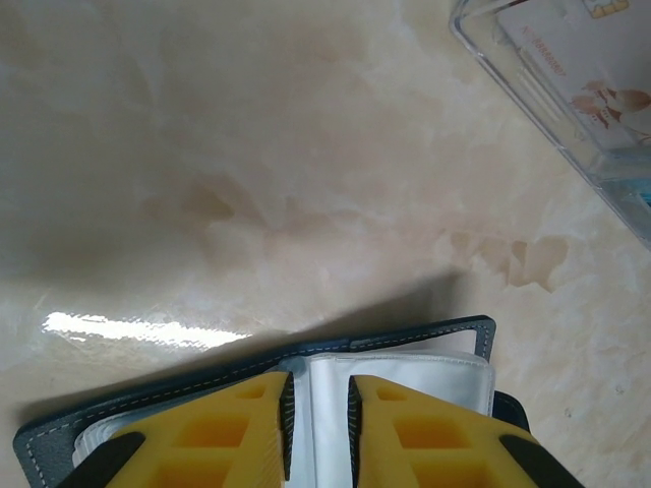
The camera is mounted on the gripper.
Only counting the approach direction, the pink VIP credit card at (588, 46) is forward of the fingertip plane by 8.9cm.
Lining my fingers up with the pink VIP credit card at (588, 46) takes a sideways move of 9.4cm right.
